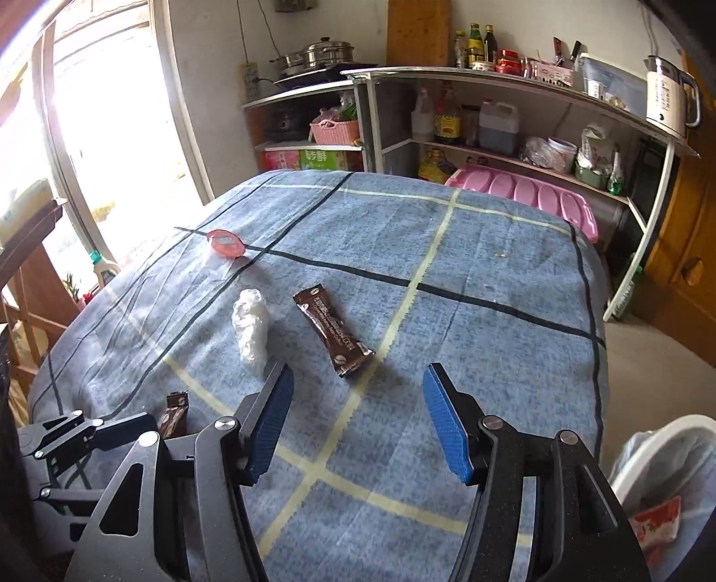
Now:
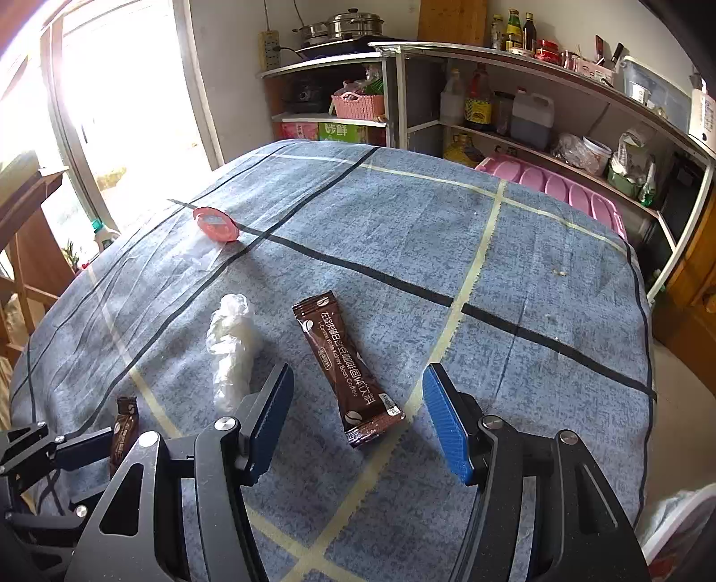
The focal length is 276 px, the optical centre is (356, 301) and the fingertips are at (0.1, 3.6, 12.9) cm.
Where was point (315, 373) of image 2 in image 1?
[312, 338]
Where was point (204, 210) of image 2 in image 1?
[216, 232]
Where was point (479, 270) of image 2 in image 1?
[431, 260]
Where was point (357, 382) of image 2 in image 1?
[341, 336]
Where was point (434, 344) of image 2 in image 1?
[396, 311]
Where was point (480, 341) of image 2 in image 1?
[431, 307]
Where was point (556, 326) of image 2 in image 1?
[493, 292]
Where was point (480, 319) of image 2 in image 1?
[431, 292]
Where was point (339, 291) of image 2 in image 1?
[326, 284]
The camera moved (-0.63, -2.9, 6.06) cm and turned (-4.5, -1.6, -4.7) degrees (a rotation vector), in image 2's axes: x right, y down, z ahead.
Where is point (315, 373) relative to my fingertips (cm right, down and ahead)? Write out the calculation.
In image 1: (312, 338)
Lens distortion: small
With the camera's turn undone = (312, 338) rotated by (4.5, 1.6, 4.7) degrees = (318, 313)
Parallax in y = 313 - 373 = -60 px
Pixels from centre = 313 - 301 = 12 px
Depth = (focal length * move down - pixels from centre * move ahead) / parallax = (276 * (-2.9) - 12 * 6.06) / (-60) = (-800.4 - 72.72) / (-60) = -873.12 / (-60) = 14.6 cm
Right of the camera = (x - centre x) * depth / focal length = (315 - 356) * 14.6 / 276 = -2.2 cm
Down from the camera = (y - centre y) * depth / focal length = (373 - 301) * 14.6 / 276 = 3.8 cm
From the fingertips = (right, down, depth) - fingertips = (-2.2, 3.8, 14.6) - (0.1, 3.6, 12.9) = (-2.3, 0.2, 1.7) cm
Between the fingers? no
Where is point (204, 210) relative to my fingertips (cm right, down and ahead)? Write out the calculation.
In image 1: (216, 232)
Lens distortion: too large to triangulate
Depth by eye: about 19.5 cm
Right of the camera: about -12.6 cm
Down from the camera: about -7.6 cm
From the fingertips = (right, down, depth) - fingertips = (-12.6, -7.6, 19.5) - (0.1, 3.6, 12.9) = (-12.7, -11.2, 6.6) cm
Between the fingers? no
